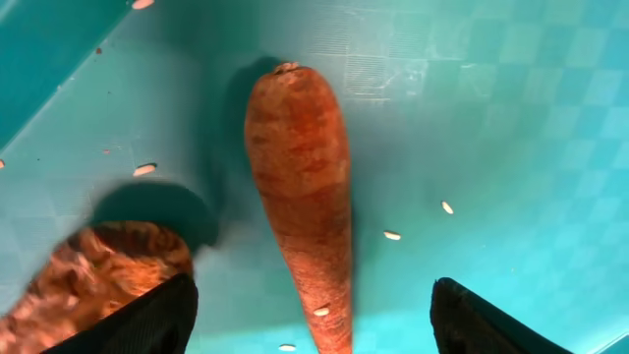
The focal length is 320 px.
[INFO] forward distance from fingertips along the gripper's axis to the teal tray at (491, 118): 4 centimeters
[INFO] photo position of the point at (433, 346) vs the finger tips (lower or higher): lower
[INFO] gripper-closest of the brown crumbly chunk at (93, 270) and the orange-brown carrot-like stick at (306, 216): the orange-brown carrot-like stick
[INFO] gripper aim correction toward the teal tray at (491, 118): 6 centimeters right, then 4 centimeters up
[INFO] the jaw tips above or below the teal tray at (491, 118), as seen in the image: below
